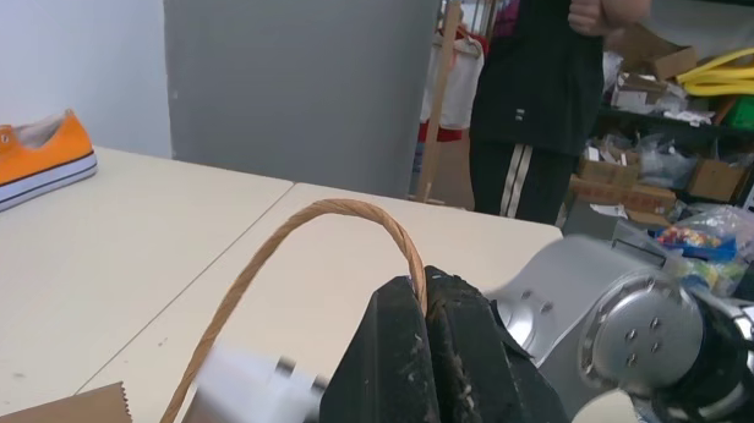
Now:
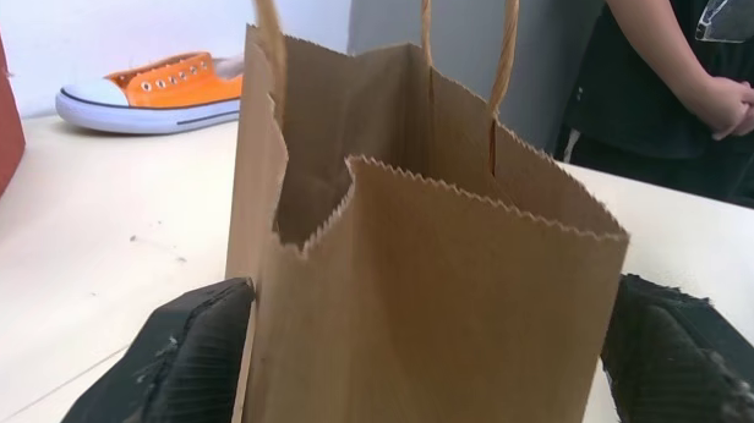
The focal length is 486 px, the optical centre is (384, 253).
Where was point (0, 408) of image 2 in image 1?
out of view
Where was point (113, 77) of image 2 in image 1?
out of view
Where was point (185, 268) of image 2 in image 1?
[25, 383]
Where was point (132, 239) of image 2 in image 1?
out of view
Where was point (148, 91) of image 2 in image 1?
out of view
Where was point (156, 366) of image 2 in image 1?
on the gripper
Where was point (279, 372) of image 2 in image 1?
out of view
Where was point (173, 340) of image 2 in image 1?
on the gripper
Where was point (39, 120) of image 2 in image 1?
out of view
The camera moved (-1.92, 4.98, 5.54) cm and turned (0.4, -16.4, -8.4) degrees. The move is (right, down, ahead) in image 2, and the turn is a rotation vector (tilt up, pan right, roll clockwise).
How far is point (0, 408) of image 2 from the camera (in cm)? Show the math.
In image 1: out of view, so can't triangulate
Estimated depth ≈ 20.3 cm
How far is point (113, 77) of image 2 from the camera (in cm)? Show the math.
In image 1: out of view, so can't triangulate
Estimated depth ≈ 49.7 cm
